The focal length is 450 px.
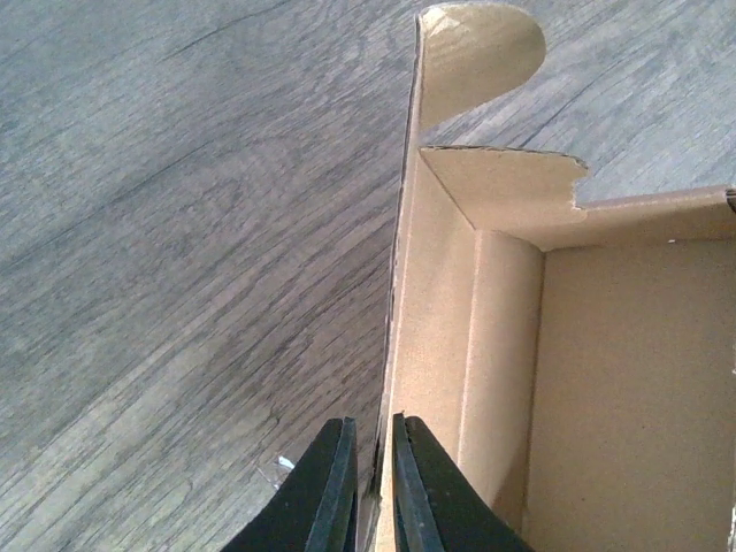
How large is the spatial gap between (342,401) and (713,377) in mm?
150

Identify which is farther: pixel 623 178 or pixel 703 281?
pixel 623 178

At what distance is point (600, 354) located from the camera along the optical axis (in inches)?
7.99

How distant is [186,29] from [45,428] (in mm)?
192

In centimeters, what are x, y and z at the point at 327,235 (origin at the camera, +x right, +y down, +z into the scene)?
(-2.2, -2.2, 21.9)

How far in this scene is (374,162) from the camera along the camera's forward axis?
0.747ft

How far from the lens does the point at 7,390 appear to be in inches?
7.27

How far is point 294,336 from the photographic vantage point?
0.210 metres

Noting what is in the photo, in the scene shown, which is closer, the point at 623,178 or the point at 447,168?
the point at 447,168

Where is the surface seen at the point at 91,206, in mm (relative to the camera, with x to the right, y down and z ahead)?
(-125, -33, 199)

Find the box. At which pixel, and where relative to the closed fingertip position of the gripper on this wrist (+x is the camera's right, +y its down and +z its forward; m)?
(621, 381), offset (0.107, 0.009, 0.099)

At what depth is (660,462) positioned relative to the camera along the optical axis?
17.7cm

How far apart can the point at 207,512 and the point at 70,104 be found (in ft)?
0.632

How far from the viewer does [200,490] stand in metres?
0.195

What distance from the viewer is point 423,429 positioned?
8.4 cm

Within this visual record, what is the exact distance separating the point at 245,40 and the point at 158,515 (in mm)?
223

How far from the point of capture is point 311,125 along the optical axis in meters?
0.223

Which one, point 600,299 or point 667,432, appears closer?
point 667,432
